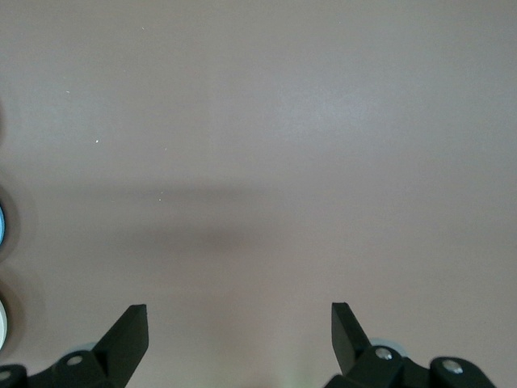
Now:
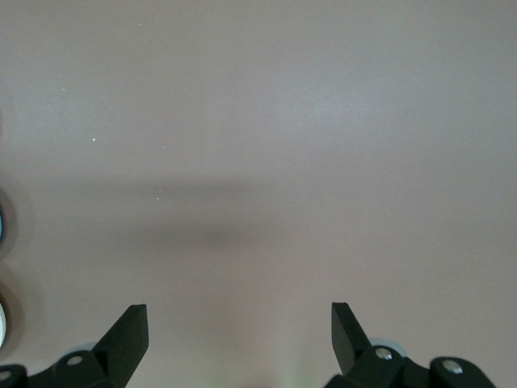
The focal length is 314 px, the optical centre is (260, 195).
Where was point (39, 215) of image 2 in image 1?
[42, 216]
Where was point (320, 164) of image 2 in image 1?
[320, 166]
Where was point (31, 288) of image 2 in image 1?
[33, 288]
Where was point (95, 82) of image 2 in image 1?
[99, 85]
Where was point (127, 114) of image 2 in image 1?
[130, 116]
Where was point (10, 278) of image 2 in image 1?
[12, 279]
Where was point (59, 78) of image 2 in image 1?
[63, 80]
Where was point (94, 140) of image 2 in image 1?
[97, 142]
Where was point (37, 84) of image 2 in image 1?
[41, 86]
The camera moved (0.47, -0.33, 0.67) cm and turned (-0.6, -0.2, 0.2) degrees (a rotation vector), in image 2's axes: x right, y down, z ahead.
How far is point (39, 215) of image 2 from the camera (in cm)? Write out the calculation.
Same point in image 1: (42, 216)
Lens distortion: small
Without the rotation = (42, 216) rotated by (0.6, 0.2, -0.2) degrees = (44, 213)
Parallax in x = 44 − 39 = 5 px, too small to triangulate
Depth ≈ 61.2 cm
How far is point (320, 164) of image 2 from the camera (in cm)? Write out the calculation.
Same point in image 1: (320, 166)
Lens distortion: small
Without the rotation = (320, 166) rotated by (0.6, 0.2, -0.2) degrees = (321, 162)
Parallax in y = 162 − 164 = -2 px, too small to triangulate
Depth ≈ 57.4 cm
